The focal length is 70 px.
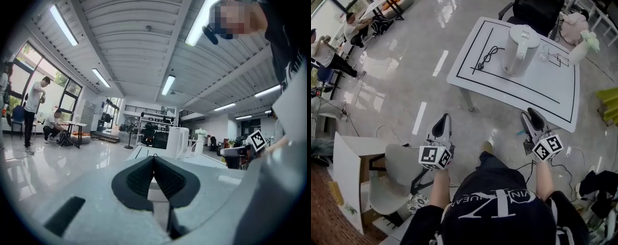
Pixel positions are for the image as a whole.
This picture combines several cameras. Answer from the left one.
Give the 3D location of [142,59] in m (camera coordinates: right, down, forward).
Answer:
(-0.323, -1.810, 1.710)

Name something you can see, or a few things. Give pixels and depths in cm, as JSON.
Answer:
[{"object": "kettle", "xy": [180, 143], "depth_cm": 42.1}]

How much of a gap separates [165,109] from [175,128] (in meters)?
5.486

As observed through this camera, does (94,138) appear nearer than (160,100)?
Yes

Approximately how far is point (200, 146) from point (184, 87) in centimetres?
276.7

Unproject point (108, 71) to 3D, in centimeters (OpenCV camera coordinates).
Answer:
(-165.1, -178.8, 206.9)

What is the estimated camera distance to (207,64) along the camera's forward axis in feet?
4.591

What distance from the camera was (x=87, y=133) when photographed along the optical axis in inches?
128.10

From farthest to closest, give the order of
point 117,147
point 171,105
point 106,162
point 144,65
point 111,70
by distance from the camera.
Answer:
1. point 171,105
2. point 117,147
3. point 111,70
4. point 144,65
5. point 106,162

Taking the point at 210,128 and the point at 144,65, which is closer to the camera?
the point at 144,65

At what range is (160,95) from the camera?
12.443 ft

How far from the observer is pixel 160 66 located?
75.23 inches

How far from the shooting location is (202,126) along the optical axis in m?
5.113

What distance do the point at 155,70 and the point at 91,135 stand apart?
14.606ft

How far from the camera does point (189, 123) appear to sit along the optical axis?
586.3 cm

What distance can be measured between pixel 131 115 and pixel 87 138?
3.419m

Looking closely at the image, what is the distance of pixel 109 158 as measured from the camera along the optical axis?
6.101 feet

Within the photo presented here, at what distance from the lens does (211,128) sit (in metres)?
4.698
